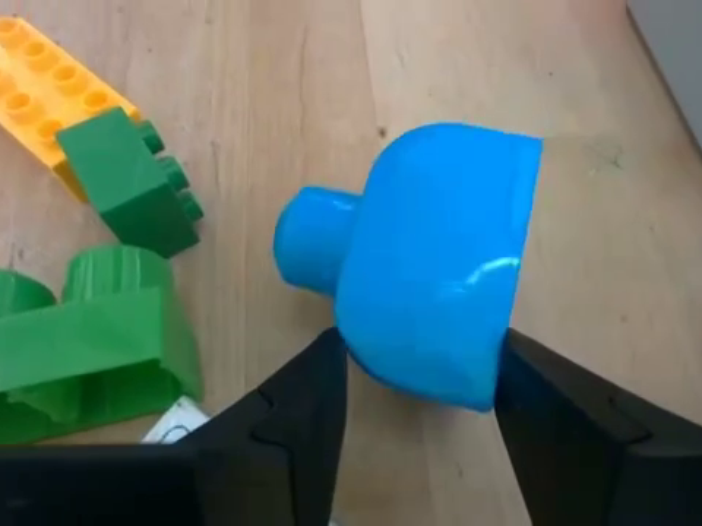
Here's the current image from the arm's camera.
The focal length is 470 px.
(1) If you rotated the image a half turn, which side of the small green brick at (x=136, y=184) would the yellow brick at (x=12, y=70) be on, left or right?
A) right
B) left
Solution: A
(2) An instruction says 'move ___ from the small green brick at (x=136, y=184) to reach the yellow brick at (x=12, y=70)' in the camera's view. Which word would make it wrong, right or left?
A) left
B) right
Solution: B
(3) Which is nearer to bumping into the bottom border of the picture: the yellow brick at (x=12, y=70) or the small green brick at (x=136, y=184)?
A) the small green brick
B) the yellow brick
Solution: A
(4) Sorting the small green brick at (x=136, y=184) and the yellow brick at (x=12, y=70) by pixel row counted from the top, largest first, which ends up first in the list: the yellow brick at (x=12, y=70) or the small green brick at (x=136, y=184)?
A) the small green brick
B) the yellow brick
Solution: A
